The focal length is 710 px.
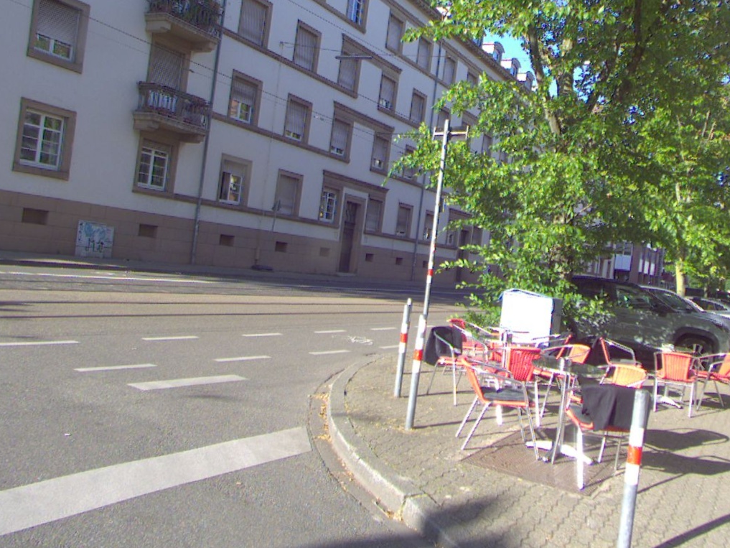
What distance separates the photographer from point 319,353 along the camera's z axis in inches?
427

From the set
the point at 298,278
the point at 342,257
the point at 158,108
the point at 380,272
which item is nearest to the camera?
the point at 158,108

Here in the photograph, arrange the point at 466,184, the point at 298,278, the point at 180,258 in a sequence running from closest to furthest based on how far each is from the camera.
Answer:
the point at 466,184, the point at 180,258, the point at 298,278

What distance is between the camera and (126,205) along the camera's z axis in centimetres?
2436

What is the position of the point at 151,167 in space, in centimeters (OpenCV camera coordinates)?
(-746, -360, 2532)

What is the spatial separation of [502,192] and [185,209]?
1801 cm

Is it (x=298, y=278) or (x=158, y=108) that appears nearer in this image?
(x=158, y=108)

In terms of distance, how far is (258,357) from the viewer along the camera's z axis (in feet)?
31.5

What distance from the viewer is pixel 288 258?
32109mm

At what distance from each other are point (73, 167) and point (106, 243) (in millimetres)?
2578

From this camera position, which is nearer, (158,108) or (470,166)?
(470,166)

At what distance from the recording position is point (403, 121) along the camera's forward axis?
39.3 m

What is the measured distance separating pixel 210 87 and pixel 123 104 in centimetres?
402

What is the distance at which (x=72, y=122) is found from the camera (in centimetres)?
2224

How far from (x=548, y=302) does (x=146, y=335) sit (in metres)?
5.59

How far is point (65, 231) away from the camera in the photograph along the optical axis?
2256 centimetres

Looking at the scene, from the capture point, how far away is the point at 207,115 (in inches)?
1044

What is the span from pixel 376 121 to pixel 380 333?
24.3 meters

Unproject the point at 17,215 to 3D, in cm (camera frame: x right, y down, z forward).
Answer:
(-1004, -166, 2115)

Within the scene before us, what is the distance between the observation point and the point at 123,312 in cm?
1208

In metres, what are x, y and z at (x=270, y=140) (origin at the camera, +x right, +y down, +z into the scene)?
(-3.97, -5.43, 30.07)

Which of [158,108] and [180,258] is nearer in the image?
[158,108]

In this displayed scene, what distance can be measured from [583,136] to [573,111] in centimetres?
96
